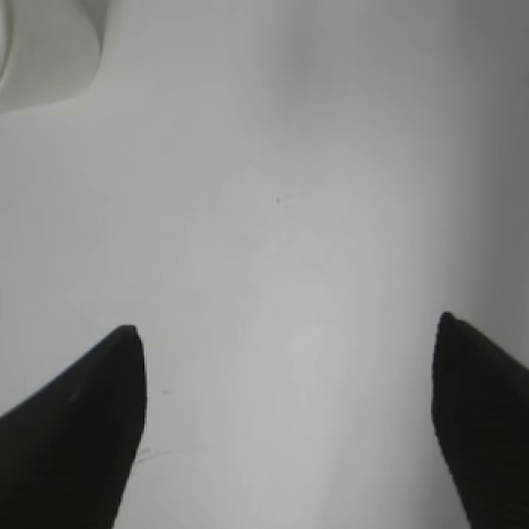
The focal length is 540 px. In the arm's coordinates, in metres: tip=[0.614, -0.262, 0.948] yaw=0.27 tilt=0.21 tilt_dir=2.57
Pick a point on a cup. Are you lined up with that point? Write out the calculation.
Cup: at (10, 54)
Spot straight below the gripper: (326, 216)
Offset right in the picture: about -0.106 m
Offset up in the picture: about 0.070 m
Picture right, in the arm's axes = (cos(yaw), sin(yaw)) = (cos(0.27), sin(0.27)) = (0.964, 0.267)
Picture up, in the arm's axes = (-sin(yaw), cos(yaw)) = (-0.267, 0.964)
Move = offset right * picture right + offset up * picture up = -0.106 * (0.964, 0.267) + 0.070 * (-0.267, 0.964) = (-0.121, 0.039) m
Goal = tip + move = (0.614, -0.262) + (-0.121, 0.039) = (0.493, -0.223) m
Distance to move = sqrt((-0.121)^2 + 0.039^2) = 0.127 m
Lined up (within 0.02 m)? 0.127 >= 0.02, so no
